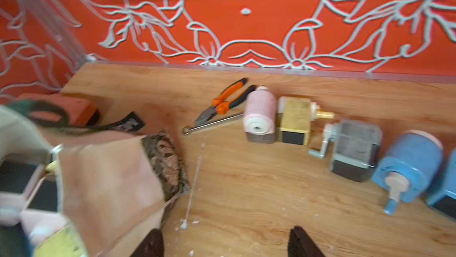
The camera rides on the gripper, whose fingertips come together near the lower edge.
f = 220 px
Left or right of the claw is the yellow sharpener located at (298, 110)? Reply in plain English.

The lateral correction needed for the yellow sharpener located at (298, 110) is to the right.

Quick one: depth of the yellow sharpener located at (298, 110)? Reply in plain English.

The yellow sharpener located at (298, 110) sits 41.8cm from the camera.

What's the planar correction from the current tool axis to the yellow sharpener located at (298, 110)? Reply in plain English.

To line the gripper up with the yellow sharpener located at (298, 110) in its own frame, it should move 13.2cm to the right and 9.4cm down.

